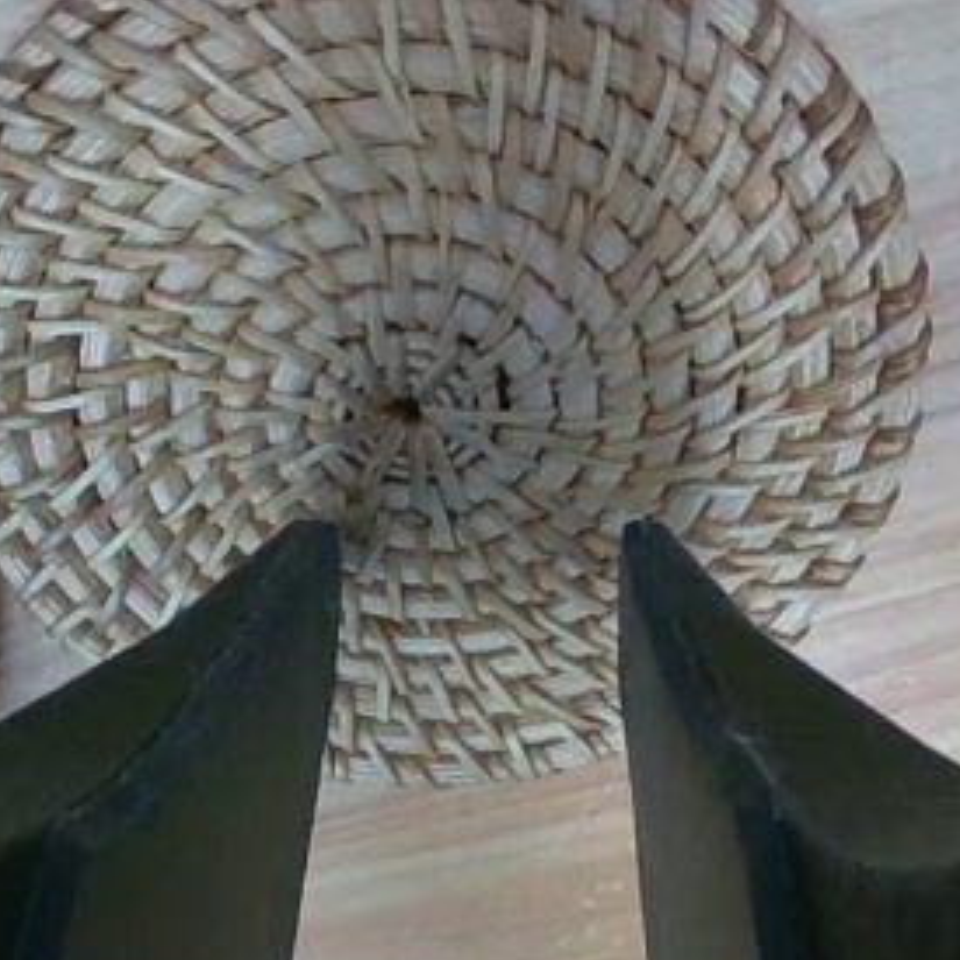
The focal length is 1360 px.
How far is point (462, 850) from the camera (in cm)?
18.1
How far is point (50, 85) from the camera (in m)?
0.13
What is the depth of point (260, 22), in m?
0.13
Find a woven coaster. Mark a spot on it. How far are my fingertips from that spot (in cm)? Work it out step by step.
Where the fingertips would meet: at (475, 557), depth ≈ 14.9 cm
Woven coaster: at (431, 214), depth ≈ 13.5 cm
Forward = object depth - fingertip depth = 13.5 - 14.9 = -1.4 cm
Right of the fingertips ≈ -0.4 cm
Down from the fingertips ≈ -3.6 cm
Distance = sqrt(forward^2 + right^2 + down^2) = sqrt((-1.4)^2 + (-0.4)^2 + (-3.6)^2) = 3.9 cm
